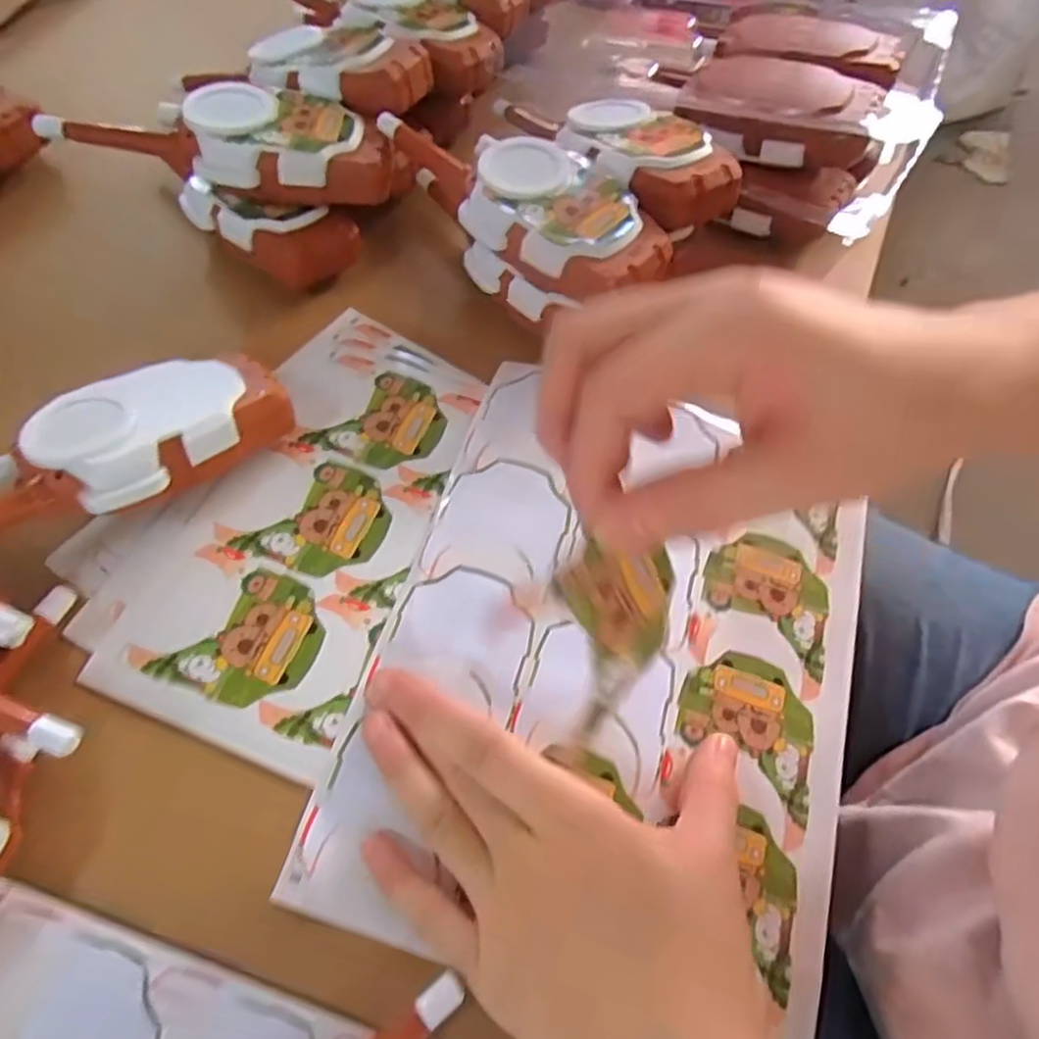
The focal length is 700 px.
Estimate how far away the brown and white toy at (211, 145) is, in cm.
36.9
